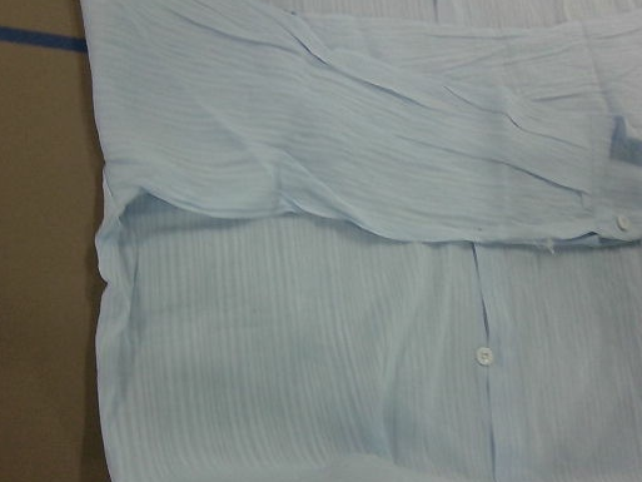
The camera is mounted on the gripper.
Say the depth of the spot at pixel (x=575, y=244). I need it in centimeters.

45.7 centimeters

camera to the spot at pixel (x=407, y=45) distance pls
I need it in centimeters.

45.6 centimeters

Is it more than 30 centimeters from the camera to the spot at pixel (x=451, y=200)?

yes

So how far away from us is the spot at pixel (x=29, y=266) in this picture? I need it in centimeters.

33.3 centimeters

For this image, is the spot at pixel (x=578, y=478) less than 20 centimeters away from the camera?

no

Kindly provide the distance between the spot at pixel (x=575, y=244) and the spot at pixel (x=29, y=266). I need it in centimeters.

38.7 centimeters

